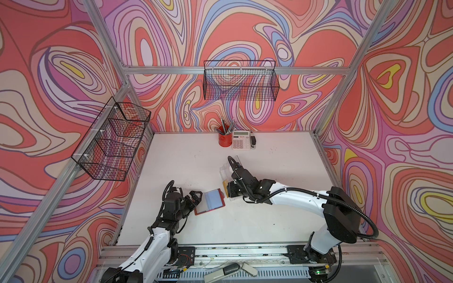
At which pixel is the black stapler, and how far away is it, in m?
(253, 140), 1.132 m
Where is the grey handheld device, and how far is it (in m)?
(233, 267), 0.673 m
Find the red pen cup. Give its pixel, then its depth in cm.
(224, 140), 111.0 cm
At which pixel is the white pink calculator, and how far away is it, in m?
(241, 139), 1.176 m
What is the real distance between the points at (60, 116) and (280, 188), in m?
0.780
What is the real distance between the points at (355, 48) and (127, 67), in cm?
116.2
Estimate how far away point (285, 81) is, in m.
1.006
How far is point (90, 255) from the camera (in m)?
0.695
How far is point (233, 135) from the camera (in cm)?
118.1
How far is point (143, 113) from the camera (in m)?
0.884
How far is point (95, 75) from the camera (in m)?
0.750
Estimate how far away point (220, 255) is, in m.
0.758
